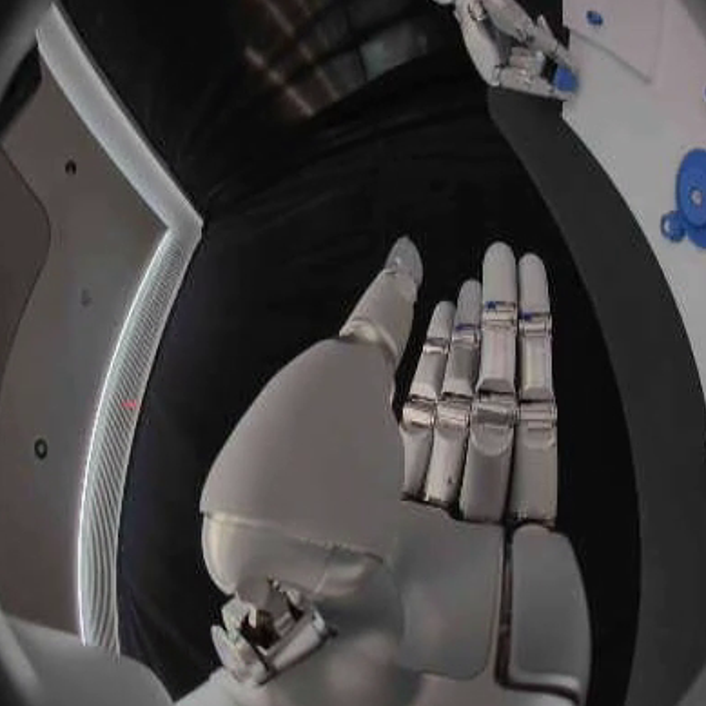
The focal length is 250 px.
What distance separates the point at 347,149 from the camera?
3.903ft

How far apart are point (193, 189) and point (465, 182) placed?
5.963 feet

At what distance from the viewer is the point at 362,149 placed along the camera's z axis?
113.5 cm

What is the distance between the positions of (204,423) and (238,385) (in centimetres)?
19.5

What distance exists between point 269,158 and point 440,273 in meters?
1.259

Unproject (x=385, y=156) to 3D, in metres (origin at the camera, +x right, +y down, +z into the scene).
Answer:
(0.142, -0.740, 1.021)

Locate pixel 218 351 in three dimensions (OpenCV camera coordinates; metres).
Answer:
(-0.560, -0.008, 0.950)

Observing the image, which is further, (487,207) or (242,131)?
(242,131)

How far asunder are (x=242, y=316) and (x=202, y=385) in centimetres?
28.2

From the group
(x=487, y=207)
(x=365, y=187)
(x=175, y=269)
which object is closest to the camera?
(x=487, y=207)

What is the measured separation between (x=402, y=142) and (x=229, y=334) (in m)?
1.065

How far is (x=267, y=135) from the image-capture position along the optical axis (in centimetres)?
118.7

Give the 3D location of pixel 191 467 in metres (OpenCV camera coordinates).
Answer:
(-0.598, 0.329, 0.763)

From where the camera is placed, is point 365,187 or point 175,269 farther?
point 175,269

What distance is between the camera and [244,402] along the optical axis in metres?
0.777

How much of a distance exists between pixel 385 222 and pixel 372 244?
0.299ft

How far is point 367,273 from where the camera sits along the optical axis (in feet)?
2.552

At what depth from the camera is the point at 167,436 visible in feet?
2.894

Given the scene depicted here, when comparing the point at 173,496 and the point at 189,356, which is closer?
the point at 173,496

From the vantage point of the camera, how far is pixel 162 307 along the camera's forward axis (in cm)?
129.7

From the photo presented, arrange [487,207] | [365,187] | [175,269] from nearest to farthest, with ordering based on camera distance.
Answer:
[487,207], [365,187], [175,269]

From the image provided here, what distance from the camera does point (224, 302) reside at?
3.546ft

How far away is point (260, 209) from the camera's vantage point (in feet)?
4.361
